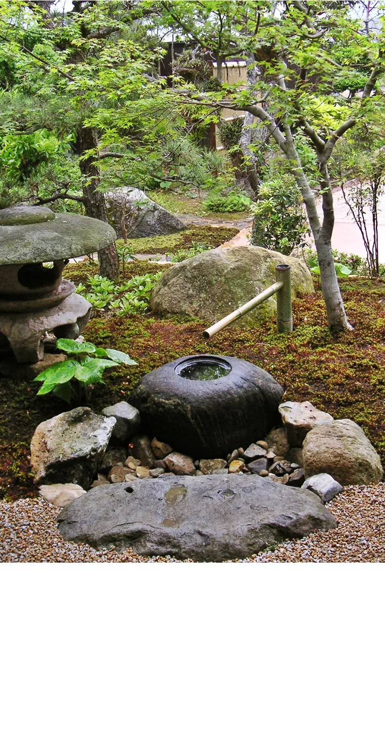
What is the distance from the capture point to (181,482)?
227 centimetres

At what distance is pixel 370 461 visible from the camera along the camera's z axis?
2.35 meters

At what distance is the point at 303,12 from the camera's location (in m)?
2.63

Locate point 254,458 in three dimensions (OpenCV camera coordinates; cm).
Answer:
(30, 44, 271)

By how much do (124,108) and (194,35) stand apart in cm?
52

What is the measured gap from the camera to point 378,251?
6234mm

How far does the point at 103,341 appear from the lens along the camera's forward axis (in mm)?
3590

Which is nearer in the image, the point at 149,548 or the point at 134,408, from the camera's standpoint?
the point at 149,548

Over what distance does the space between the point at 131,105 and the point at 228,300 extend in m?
1.53

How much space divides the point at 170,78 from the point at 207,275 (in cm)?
184

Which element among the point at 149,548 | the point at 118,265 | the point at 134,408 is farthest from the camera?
the point at 118,265

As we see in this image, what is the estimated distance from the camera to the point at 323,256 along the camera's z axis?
3352mm

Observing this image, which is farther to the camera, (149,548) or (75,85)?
(75,85)

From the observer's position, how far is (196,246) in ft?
20.4

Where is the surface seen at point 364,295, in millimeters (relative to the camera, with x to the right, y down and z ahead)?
(1268, -516, 4184)

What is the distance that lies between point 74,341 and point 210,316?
129cm

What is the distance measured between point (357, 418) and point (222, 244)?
3851mm

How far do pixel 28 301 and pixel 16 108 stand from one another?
5.15ft

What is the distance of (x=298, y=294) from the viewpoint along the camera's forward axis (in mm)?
4223

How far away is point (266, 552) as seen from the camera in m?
2.00

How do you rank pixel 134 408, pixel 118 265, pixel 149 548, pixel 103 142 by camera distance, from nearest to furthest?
pixel 149 548 → pixel 134 408 → pixel 103 142 → pixel 118 265

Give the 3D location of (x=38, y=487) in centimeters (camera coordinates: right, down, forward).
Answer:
(-65, 51, 240)

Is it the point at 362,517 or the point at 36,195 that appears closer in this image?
the point at 362,517
